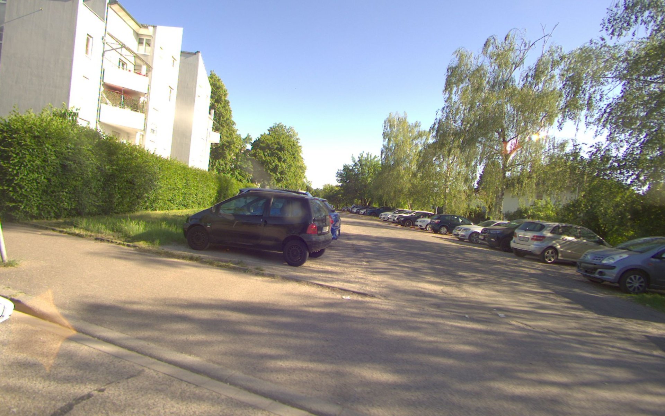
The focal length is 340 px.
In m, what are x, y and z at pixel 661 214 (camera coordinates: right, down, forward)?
(13.50, -0.12, 14.08)

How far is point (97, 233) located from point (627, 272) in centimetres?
1261

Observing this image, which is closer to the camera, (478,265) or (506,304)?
(506,304)

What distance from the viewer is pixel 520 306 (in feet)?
19.2

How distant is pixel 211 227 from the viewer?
7644 millimetres

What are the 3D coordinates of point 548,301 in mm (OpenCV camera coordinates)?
(4023, 1521, 6421)

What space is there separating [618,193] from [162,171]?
18.4 m

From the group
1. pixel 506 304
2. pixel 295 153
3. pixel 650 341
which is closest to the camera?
pixel 650 341

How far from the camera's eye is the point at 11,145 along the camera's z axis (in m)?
8.68

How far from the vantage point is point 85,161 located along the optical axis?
1019 cm

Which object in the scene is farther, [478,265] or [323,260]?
[478,265]

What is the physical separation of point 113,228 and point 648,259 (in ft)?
42.2

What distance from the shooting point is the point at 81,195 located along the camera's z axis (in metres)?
10.0

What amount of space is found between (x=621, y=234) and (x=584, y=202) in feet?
8.64

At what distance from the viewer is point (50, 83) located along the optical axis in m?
21.7

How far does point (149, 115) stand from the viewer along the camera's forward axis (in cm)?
2881

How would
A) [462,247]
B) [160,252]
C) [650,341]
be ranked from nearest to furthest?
[650,341], [160,252], [462,247]

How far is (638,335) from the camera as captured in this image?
4.93 meters

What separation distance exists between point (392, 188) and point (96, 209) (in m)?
36.5

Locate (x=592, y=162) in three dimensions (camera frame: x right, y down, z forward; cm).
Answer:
(1028, -211, 1359)

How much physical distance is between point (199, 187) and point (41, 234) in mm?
12722

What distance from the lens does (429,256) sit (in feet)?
35.2

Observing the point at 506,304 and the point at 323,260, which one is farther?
the point at 323,260
